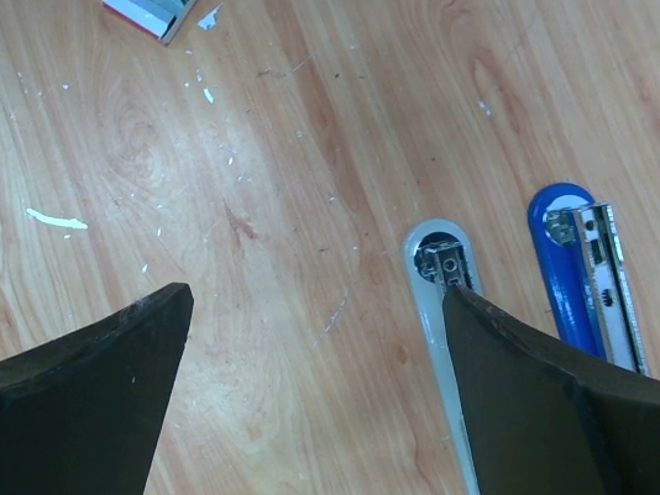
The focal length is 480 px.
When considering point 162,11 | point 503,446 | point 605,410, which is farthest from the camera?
point 162,11

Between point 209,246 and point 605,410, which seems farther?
point 209,246

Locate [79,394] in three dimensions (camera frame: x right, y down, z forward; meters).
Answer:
(-0.045, 0.027, 0.088)

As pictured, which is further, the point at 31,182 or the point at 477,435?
the point at 31,182

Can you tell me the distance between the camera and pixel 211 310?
10.34 inches

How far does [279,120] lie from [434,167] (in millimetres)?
89

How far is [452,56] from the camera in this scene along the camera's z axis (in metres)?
0.262

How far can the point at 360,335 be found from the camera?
26.3 centimetres

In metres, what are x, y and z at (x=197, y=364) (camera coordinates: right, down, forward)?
(-0.072, 0.063, 0.263)

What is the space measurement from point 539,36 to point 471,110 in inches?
2.26

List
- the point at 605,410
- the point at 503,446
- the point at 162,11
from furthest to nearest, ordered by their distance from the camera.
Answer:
the point at 162,11
the point at 503,446
the point at 605,410

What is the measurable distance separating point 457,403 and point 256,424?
10.9 cm

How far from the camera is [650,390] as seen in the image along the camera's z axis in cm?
7.0

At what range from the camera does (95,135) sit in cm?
26.2

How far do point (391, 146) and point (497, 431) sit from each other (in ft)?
0.607

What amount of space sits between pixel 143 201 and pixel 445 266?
164 mm

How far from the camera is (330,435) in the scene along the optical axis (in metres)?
0.263

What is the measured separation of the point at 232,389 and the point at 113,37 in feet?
0.670

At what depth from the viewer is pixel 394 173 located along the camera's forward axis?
263 millimetres

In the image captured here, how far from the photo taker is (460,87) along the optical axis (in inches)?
10.33

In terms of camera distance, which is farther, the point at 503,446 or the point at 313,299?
the point at 313,299

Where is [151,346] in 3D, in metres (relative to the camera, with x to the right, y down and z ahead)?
(-0.044, 0.025, 0.121)

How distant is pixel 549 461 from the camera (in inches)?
3.13
